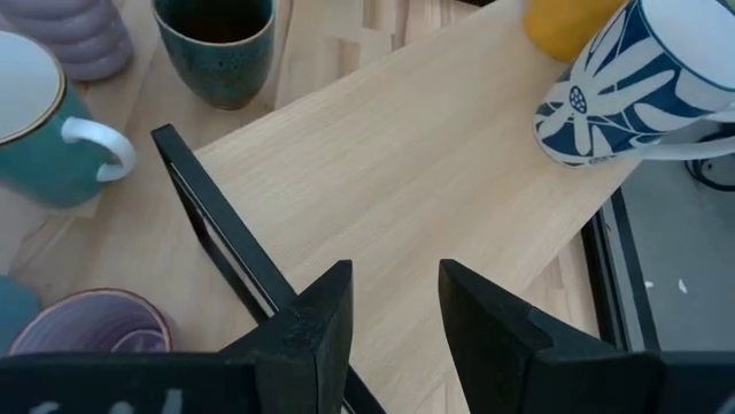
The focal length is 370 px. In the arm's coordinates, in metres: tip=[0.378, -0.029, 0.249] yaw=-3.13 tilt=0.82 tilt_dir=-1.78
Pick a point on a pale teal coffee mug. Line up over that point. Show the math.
Pale teal coffee mug: pixel (64, 154)
Spot straight below the gripper: (336, 326)
Error right in the picture ≈ -0.198 m
Error up in the picture ≈ 0.121 m
Picture right, in the arm's axes = (cos(yaw), sin(yaw)) = (cos(-3.13), sin(-3.13)) = (-1.000, -0.012)
Picture up, in the arm's axes = (-sin(yaw), cos(yaw)) = (0.012, -1.000)
Move = error right × picture right + error up × picture up = -0.198 × (-1.000, -0.012) + 0.121 × (0.012, -1.000) = (0.199, -0.119) m
Goal = tip + move = (0.378, -0.029) + (0.199, -0.119) = (0.577, -0.148) m
Length of the move = √(0.199² + (-0.119)²) = 0.232 m
Already lined up (within 0.02 m)? 0.232 ≥ 0.02, so no
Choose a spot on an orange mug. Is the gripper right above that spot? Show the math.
Orange mug: pixel (563, 22)
Spot straight below the gripper: (336, 326)
Error right in the picture ≈ 0.184 m
Error up in the picture ≈ 0.257 m
Picture right, in the arm's axes = (cos(yaw), sin(yaw)) = (cos(-3.13), sin(-3.13)) = (-1.000, -0.012)
Picture up, in the arm's axes = (-sin(yaw), cos(yaw)) = (0.012, -1.000)
Move = error right × picture right + error up × picture up = 0.184 × (-1.000, -0.012) + 0.257 × (0.012, -1.000) = (-0.181, -0.259) m
Goal = tip + move = (0.378, -0.029) + (-0.181, -0.259) = (0.197, -0.288) m
Length of the move = √((-0.181)² + (-0.259)²) = 0.316 m
Lined up (within 0.02 m)? 0.316 ≥ 0.02, so no
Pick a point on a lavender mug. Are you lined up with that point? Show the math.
Lavender mug: pixel (100, 321)
Spot straight below the gripper: (336, 326)
Error right in the picture ≈ -0.151 m
Error up in the picture ≈ 0.008 m
Picture right, in the arm's axes = (cos(yaw), sin(yaw)) = (cos(-3.13), sin(-3.13)) = (-1.000, -0.012)
Picture up, in the arm's axes = (-sin(yaw), cos(yaw)) = (0.012, -1.000)
Move = error right × picture right + error up × picture up = -0.151 × (-1.000, -0.012) + 0.008 × (0.012, -1.000) = (0.151, -0.006) m
Goal = tip + move = (0.378, -0.029) + (0.151, -0.006) = (0.529, -0.035) m
Length of the move = √(0.151² + (-0.006)²) = 0.151 m
Lined up (within 0.02 m)? 0.151 ≥ 0.02, so no
